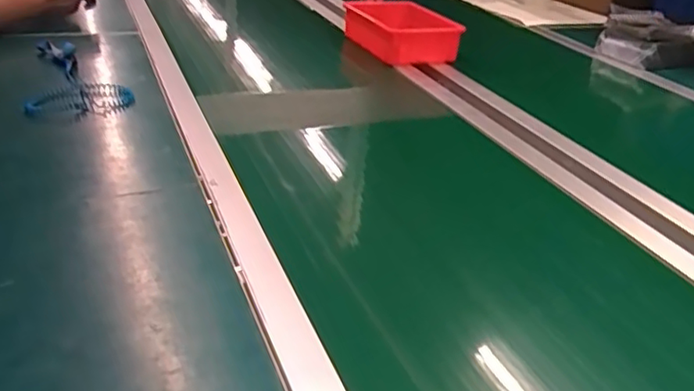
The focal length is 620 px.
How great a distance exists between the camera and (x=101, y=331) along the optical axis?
51.0cm

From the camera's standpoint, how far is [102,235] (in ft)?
2.08

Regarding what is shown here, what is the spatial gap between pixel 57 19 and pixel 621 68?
1.18 m

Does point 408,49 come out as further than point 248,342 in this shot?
Yes

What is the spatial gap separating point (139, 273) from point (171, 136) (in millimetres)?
293

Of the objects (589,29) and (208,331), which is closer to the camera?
(208,331)

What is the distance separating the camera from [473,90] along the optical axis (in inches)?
45.08

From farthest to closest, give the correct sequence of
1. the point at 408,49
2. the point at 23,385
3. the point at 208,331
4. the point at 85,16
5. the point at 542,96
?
the point at 542,96 → the point at 85,16 → the point at 408,49 → the point at 208,331 → the point at 23,385

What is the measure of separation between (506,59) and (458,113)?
0.74 m

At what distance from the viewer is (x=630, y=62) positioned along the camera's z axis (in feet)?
4.46

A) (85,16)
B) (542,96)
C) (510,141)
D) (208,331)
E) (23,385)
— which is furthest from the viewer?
(542,96)

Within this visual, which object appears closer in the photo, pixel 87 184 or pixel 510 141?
pixel 87 184

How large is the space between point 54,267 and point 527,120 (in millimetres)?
756

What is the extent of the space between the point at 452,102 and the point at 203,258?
60.5 cm

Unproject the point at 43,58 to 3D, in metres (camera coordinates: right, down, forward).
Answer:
(-0.515, -0.233, 1.074)

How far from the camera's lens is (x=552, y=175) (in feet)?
2.78

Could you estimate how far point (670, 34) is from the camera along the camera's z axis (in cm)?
133.4

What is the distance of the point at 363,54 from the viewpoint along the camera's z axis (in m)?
1.27

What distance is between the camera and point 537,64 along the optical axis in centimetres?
162.1

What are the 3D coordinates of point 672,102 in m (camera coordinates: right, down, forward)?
(0.756, -0.217, 1.416)

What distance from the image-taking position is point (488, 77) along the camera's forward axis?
5.577ft

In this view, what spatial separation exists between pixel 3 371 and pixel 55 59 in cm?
72.6

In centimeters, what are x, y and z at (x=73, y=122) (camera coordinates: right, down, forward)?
(-37.6, -10.1, 87.0)
